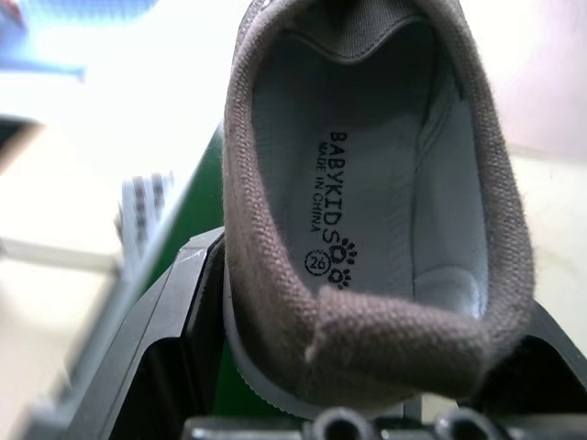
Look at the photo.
Prompt: Looking at this photo, what's the depth of the shoe at (366,184) in centimeters? A rough figure will do. Number only.
Response: 10

Prompt: Can you tell how far point (447,269) is from the camera in centimeters? A rough figure will do. Number only.
Response: 7

Prompt: Estimate the true distance between point (323,230) and the shoe at (366,184). Answer in centimeters. A rough figure will do. Number only.
Response: 2

Prompt: distance from camera to point (54,283) in centimeters? A rough figure will do. Number only.
Response: 19

